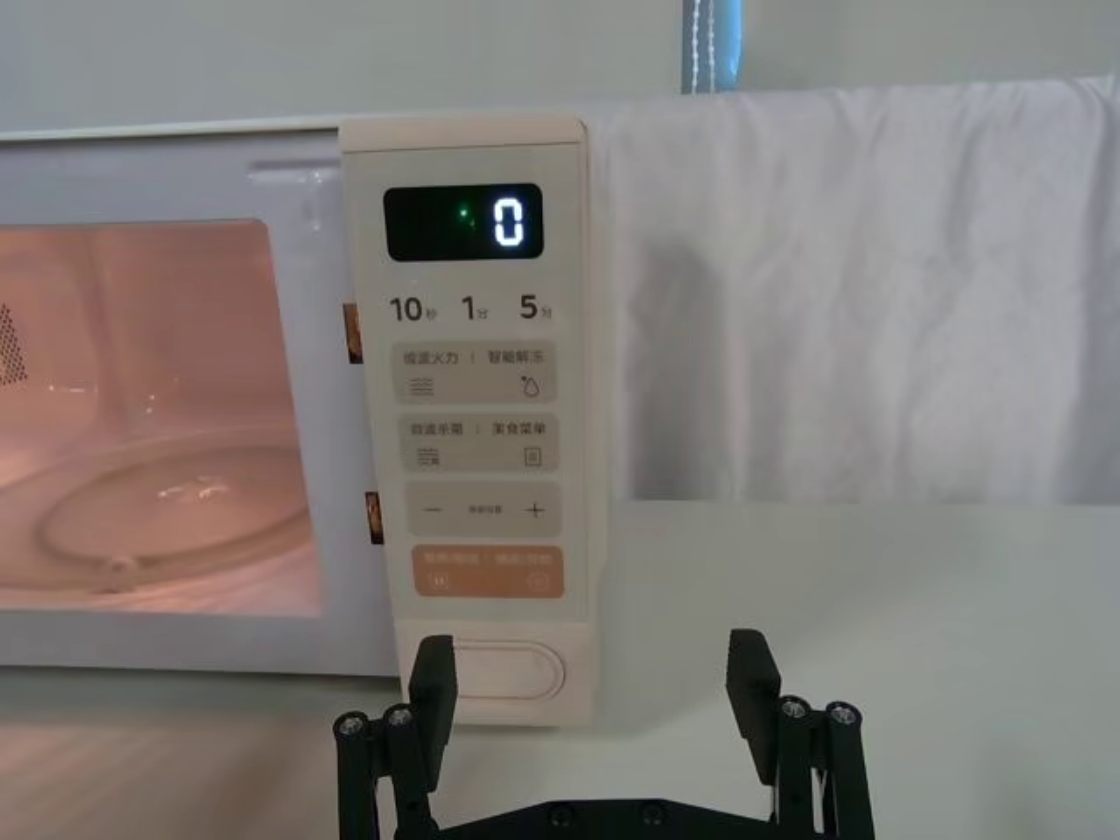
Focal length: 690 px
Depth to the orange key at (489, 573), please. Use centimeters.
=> 26.9 cm
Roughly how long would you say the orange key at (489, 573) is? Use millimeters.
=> 59 mm
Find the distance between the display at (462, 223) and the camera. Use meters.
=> 0.229 m
